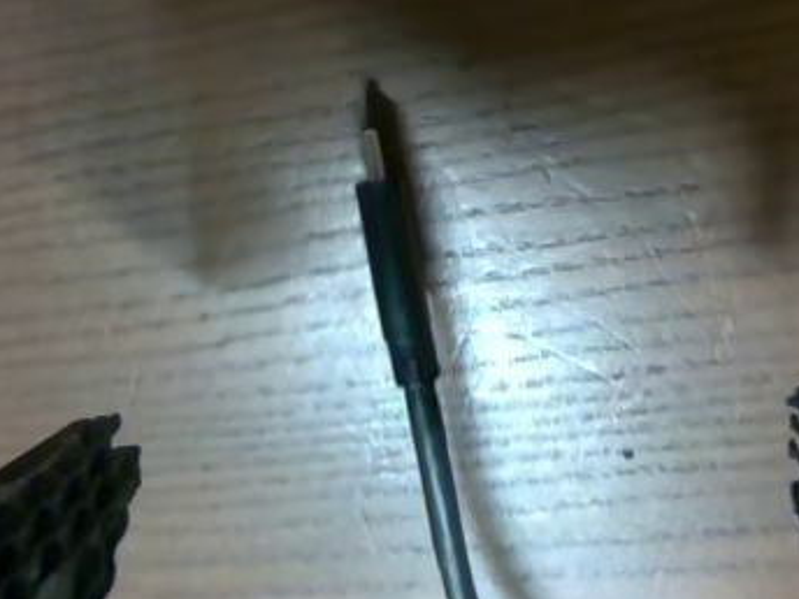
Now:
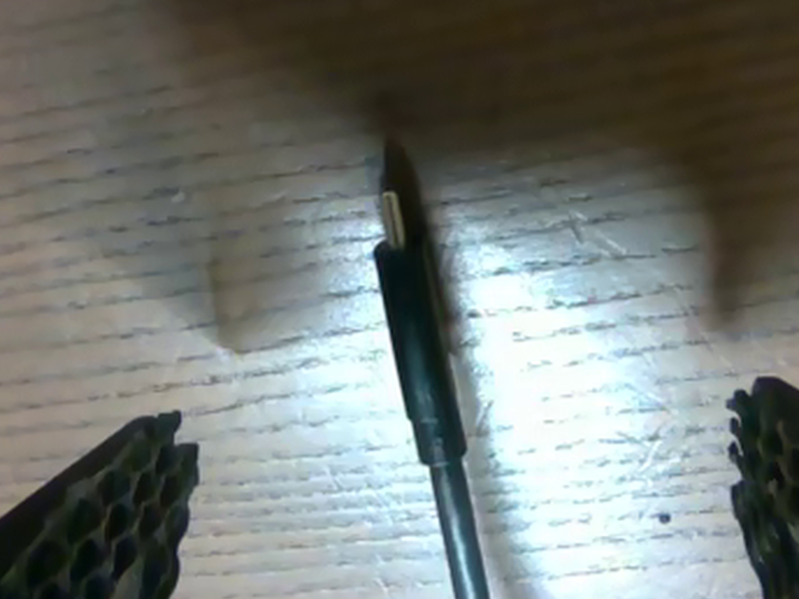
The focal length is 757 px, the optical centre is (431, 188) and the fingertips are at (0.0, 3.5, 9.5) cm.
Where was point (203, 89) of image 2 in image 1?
[197, 35]
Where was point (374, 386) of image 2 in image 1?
[356, 324]
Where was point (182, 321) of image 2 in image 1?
[174, 260]
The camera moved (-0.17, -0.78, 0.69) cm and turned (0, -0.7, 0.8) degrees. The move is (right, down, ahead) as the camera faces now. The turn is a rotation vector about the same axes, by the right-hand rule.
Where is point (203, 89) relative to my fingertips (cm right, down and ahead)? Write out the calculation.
Same point in image 1: (197, 35)
Lens distortion: small
Corrected for the turn = (197, 35) rotated by (0, 0.7, -0.8) degrees = (205, 39)
Disparity in y = 39 - 89 = -50 px
Pixels from centre = 39 - 188 = -149 px
Depth = (focal length × move down - pixels from centre × move ahead) / disparity = (757 × (-0.78) - (-149) × 0.69) / (-50) = (-590.46 - (-102.81)) / (-50) = -487.65 / (-50) = 9.8 cm
Right of the camera = (x - centre x) × depth / focal length = (203 - 431) × 9.8 / 757 = -3.0 cm
Down from the camera = (y - centre y) × depth / focal length = (89 - 188) × 9.8 / 757 = -1.3 cm
Offset = (right, down, depth) - fingertips = (-3.0, -1.3, 9.8) - (0.0, 3.5, 9.5) = (-3.0, -4.8, 0.3) cm
Between the fingers? no
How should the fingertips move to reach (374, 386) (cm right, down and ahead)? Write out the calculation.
Same point in image 1: (356, 324)
Lens distortion: small
Corrected for the turn = (356, 324) rotated by (0, 0.7, -0.8) degrees = (367, 325)
Disparity in y = 325 - 386 = -61 px
Pixels from centre = 325 - 188 = 137 px
Depth = (focal length × move down - pixels from centre × move ahead) / disparity = (757 × (-0.78) - 137 × 0.69) / (-61) = (-590.46 - 94.53) / (-61) = -684.99 / (-61) = 11.2 cm
Right of the camera = (x - centre x) × depth / focal length = (374 - 431) × 11.2 / 757 = -0.8 cm
Down from the camera = (y - centre y) × depth / focal length = (386 - 188) × 11.2 / 757 = 2.9 cm
Offset = (right, down, depth) - fingertips = (-0.8, 2.9, 11.2) - (0.0, 3.5, 9.5) = (-0.8, -0.6, 1.7) cm
Between the fingers? no
